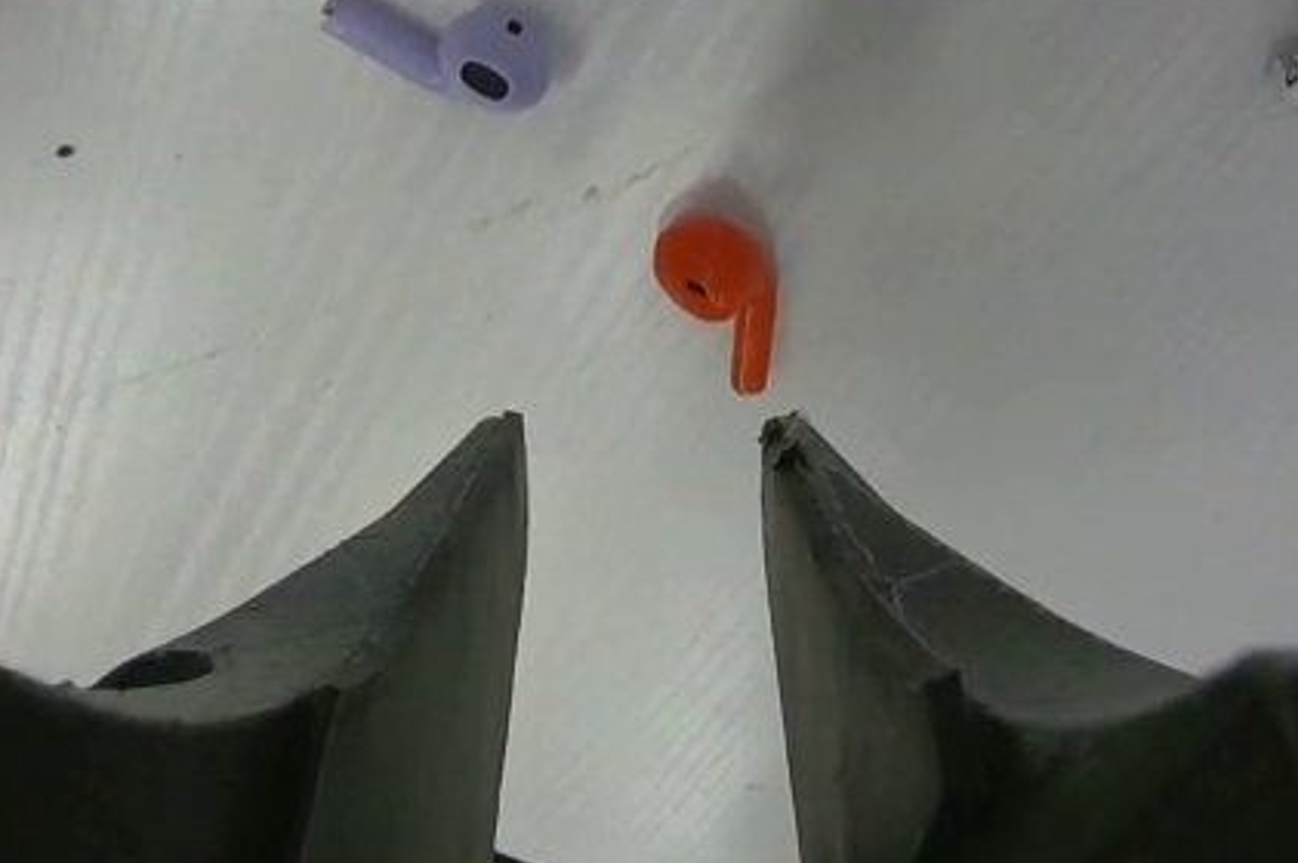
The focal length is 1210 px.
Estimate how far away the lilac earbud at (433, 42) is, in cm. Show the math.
True span ≈ 3.2 cm
Endpoints: (325, 21), (549, 66)
Span in the image = √((549 − 325)² + (66 − 21)²) = 228 px
Distance from the camera = focal length × true span ÷ span in the image = 1210 × 3.2 ÷ 228 = 17.0 cm
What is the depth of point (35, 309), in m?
0.199
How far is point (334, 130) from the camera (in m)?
0.177
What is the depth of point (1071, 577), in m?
0.215
